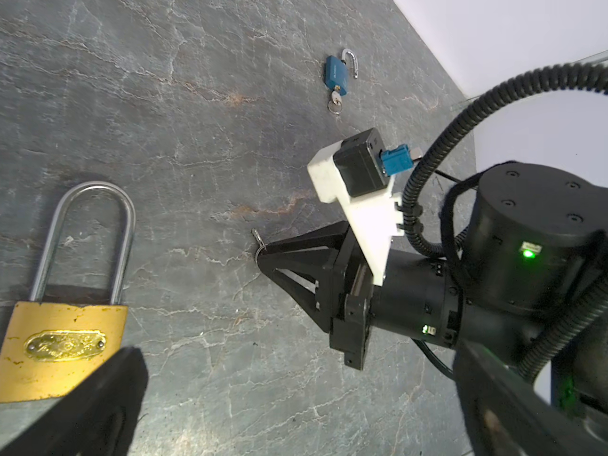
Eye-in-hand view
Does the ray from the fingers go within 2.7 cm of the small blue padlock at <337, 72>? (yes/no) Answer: no
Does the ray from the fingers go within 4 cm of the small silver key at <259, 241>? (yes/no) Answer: no
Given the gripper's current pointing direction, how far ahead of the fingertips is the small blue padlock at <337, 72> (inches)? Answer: 14.2 in
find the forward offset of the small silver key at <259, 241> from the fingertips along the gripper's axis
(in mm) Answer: 182 mm
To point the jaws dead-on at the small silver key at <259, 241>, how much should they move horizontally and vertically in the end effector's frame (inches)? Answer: left: 1.1 in, down: 3.4 in
